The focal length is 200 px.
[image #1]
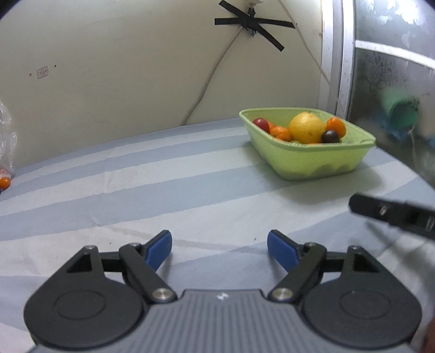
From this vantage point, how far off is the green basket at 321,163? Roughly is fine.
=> 22 centimeters
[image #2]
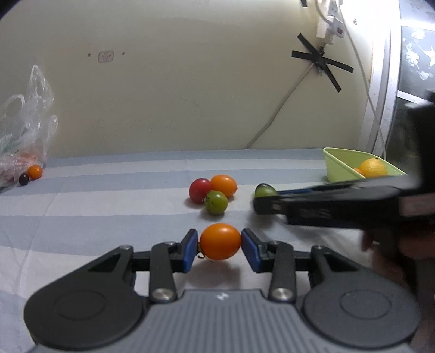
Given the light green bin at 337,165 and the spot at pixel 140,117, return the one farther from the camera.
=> The spot at pixel 140,117
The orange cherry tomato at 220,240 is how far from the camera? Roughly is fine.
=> 13 centimeters
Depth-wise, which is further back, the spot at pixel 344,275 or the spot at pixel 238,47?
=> The spot at pixel 238,47
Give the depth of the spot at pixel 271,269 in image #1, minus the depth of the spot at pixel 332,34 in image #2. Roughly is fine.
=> -19 centimeters
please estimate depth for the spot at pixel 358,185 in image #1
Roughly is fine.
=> 23 centimeters
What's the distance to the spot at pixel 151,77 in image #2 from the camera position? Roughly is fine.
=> 36 centimeters
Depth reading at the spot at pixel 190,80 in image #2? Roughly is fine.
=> 38 centimeters
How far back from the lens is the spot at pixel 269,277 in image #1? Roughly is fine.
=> 14 centimeters
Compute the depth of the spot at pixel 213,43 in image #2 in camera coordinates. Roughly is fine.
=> 35 centimeters
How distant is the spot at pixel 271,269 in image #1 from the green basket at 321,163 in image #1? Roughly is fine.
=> 15 centimeters
